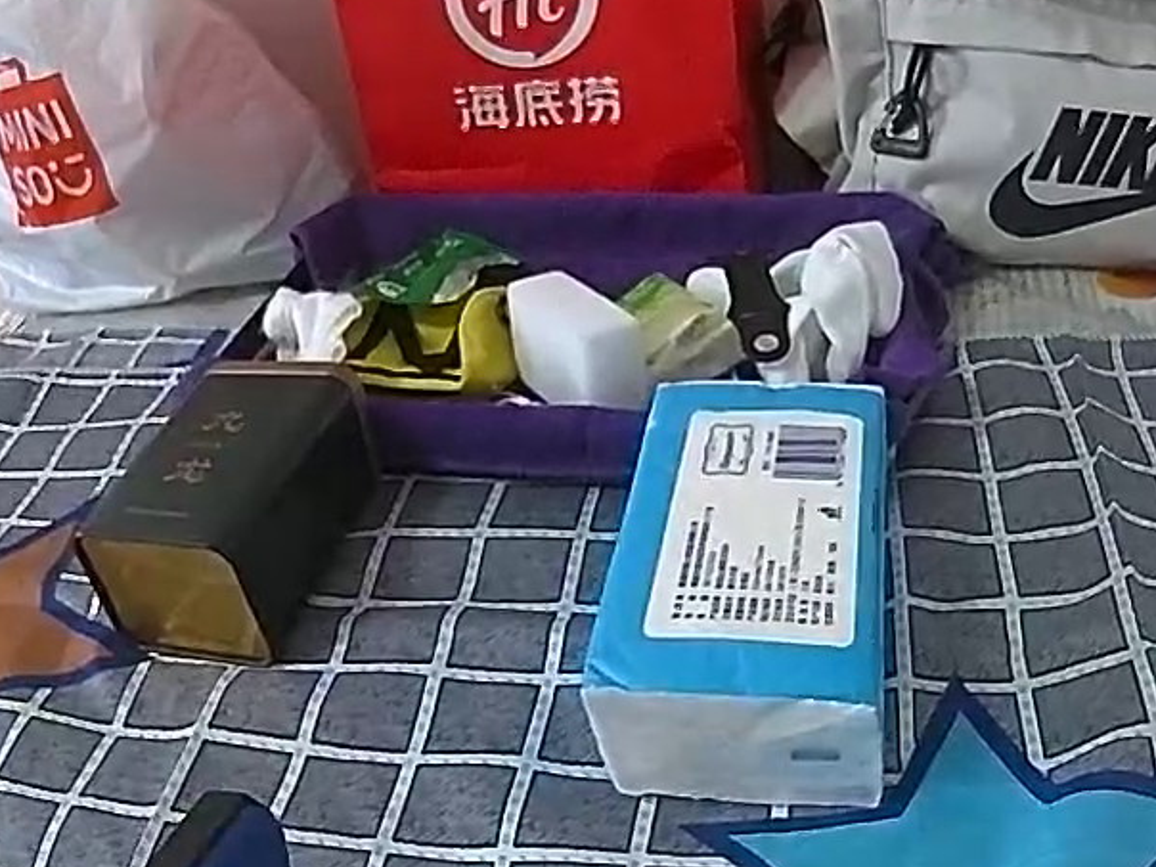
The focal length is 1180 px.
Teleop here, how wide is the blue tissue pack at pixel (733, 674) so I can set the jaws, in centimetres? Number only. 9.0
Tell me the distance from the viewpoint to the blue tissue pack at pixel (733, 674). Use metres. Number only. 0.343
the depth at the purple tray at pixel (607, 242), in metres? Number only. 0.651
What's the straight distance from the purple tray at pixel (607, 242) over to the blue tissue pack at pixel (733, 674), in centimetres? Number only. 37.0
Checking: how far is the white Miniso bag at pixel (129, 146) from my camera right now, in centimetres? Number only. 55.8
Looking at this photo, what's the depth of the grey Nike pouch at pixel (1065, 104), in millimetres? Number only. 583
